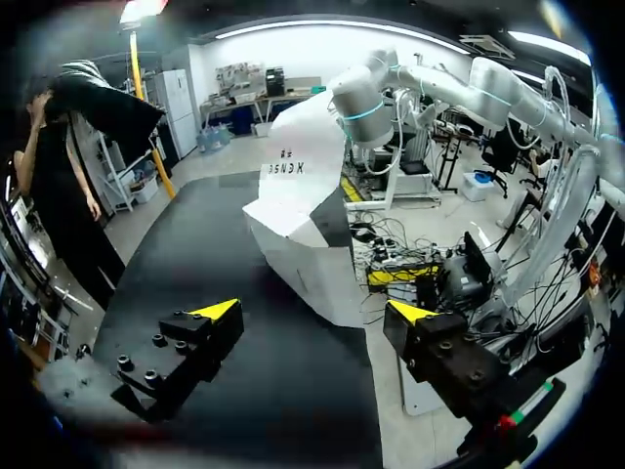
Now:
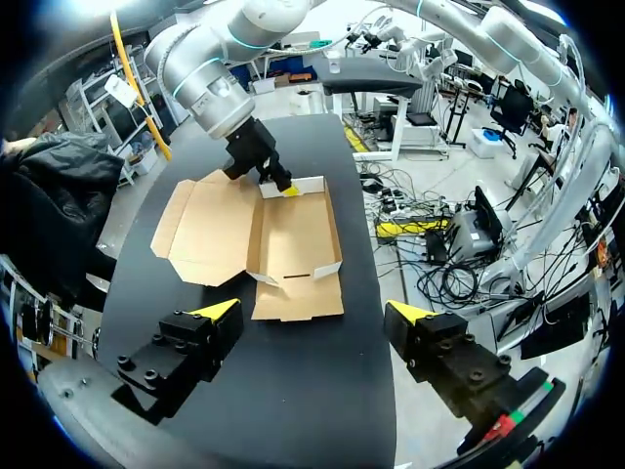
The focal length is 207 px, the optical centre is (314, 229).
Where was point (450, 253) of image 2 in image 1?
[440, 298]
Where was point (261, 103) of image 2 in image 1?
[261, 146]
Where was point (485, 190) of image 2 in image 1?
[477, 233]
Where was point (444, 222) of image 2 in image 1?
[435, 268]
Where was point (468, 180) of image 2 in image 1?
[459, 225]
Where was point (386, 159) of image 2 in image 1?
[379, 208]
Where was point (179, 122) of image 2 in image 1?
[181, 156]
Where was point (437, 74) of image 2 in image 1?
[430, 122]
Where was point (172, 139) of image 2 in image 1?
[173, 172]
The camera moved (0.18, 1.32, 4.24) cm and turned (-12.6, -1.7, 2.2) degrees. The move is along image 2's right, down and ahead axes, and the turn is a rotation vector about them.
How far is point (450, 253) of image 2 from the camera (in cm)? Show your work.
Match in image 1: (440, 298)
Lens distortion: too large to triangulate
Estimated depth ≈ 96.1 cm
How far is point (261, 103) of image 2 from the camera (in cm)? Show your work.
Match in image 1: (261, 146)
Lens distortion: too large to triangulate
Estimated depth ≈ 285.5 cm
